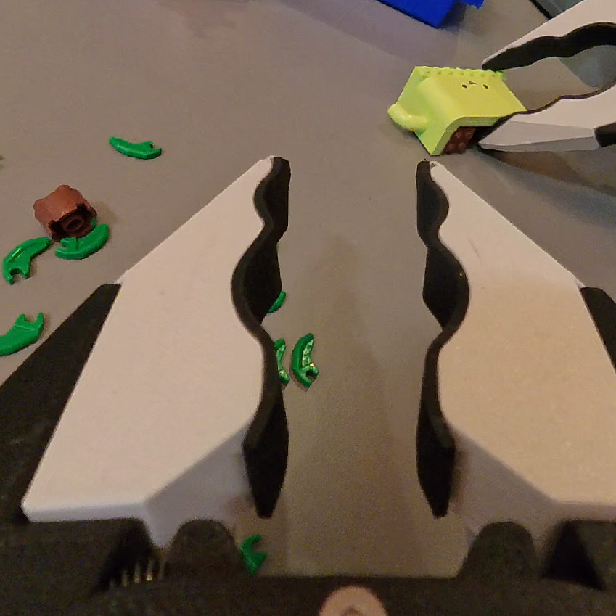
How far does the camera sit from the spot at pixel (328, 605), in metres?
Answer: Roughly 0.06 m.
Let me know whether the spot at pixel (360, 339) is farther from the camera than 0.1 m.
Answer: Yes.
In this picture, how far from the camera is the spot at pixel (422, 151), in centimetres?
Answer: Roughly 29 cm.
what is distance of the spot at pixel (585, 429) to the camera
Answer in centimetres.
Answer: Roughly 7 cm.
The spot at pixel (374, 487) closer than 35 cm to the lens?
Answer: Yes.
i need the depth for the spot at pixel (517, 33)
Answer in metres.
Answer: Roughly 0.42 m.
